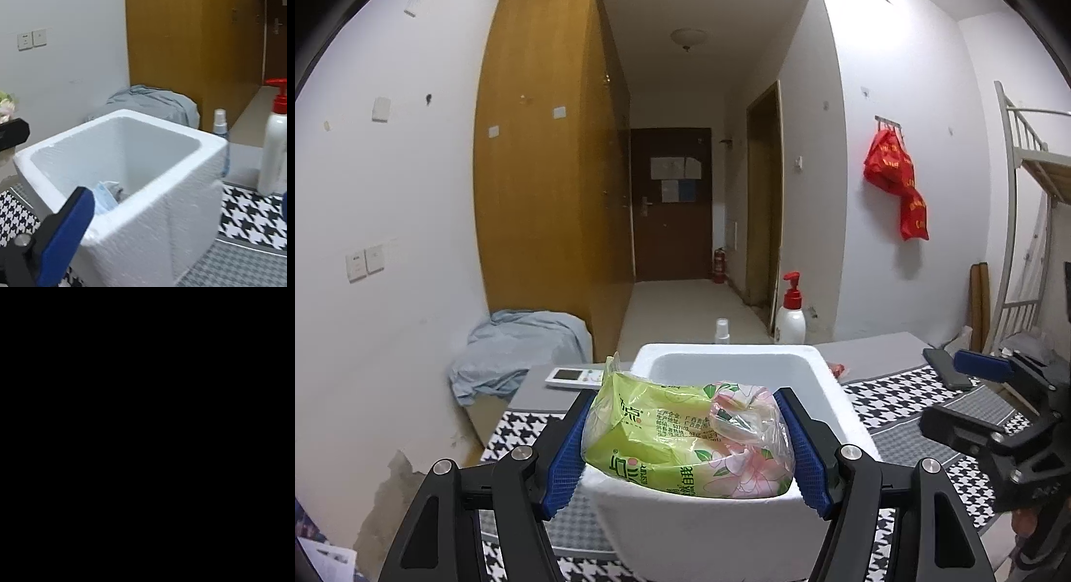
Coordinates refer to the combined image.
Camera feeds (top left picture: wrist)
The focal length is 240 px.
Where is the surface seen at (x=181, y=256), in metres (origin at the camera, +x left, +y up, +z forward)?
(-0.036, -0.122, 0.234)

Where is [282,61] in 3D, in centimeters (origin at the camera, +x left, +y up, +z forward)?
(-213.1, 126.5, 308.7)

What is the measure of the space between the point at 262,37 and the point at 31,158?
3.683 metres

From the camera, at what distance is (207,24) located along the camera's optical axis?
4.297 feet

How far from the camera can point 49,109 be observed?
1261 mm

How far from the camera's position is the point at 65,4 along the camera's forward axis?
1126 mm

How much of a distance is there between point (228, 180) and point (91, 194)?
14.43 inches

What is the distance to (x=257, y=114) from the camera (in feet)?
8.108

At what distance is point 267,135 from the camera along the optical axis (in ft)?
1.068

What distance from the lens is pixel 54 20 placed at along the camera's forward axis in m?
1.116

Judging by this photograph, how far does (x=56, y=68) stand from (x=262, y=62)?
10.615 feet

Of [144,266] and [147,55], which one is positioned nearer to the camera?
[144,266]

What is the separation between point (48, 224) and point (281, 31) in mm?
3894

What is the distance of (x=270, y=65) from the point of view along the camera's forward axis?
3.238 metres

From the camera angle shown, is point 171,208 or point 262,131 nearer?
point 171,208

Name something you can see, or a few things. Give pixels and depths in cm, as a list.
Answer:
- white pump bottle (276, 145): 32.1 cm
- small spray bottle (220, 126): 40.3 cm
- foam box (156, 215): 17.6 cm
- houndstooth cloth (279, 232): 29.5 cm

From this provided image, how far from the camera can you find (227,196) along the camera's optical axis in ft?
1.272

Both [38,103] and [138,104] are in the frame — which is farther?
[138,104]
